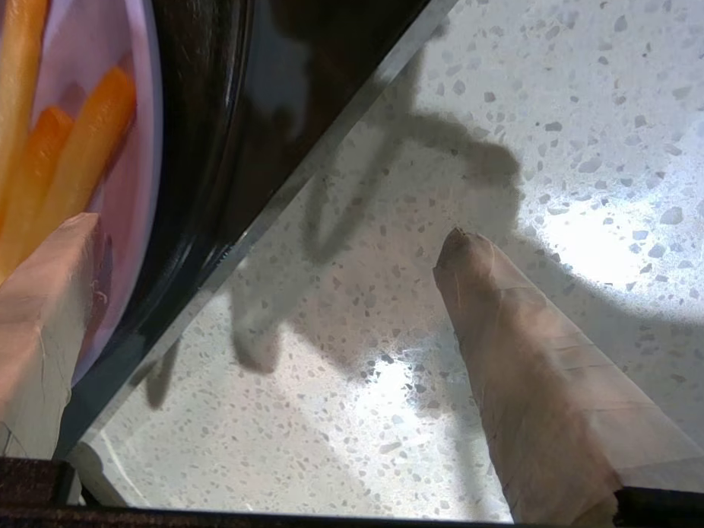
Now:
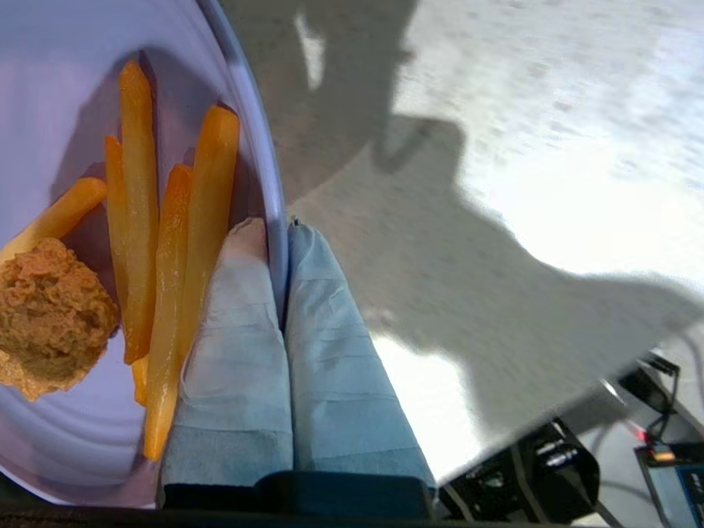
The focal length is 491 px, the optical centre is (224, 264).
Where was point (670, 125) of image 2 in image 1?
out of view
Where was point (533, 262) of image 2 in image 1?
out of view
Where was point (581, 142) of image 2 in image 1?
out of view
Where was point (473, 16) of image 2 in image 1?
out of view
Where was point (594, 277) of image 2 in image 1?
out of view
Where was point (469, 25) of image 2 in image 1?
out of view
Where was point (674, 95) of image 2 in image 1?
out of view
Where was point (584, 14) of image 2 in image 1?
out of view
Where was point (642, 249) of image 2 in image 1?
out of view
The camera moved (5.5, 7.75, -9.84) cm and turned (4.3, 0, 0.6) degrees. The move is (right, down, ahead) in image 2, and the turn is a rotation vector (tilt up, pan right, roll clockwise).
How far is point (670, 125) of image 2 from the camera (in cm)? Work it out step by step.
In image 1: out of view, so can't triangulate
Estimated depth ≈ 18.6 cm
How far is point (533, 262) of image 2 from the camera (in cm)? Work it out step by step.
In image 1: out of view, so can't triangulate
Estimated depth ≈ 21.6 cm
